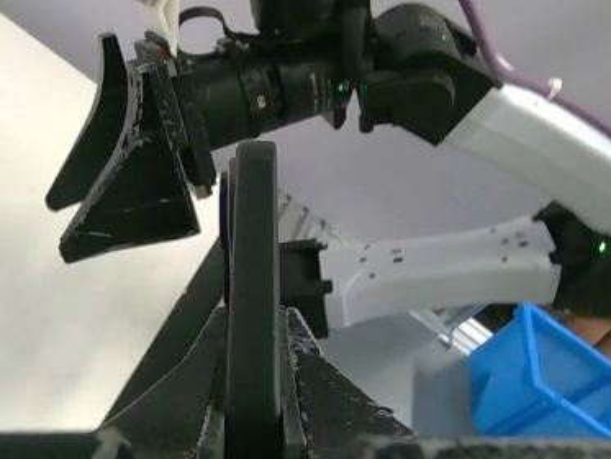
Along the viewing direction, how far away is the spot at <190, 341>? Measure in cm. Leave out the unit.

62.8

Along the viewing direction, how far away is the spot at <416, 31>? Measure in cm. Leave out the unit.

39.0

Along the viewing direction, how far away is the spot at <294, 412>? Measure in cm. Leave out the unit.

8.6

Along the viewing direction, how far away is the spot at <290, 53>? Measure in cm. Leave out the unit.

39.1

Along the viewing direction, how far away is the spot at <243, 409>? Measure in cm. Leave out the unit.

8.8

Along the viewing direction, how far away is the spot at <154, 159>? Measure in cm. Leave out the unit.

35.0

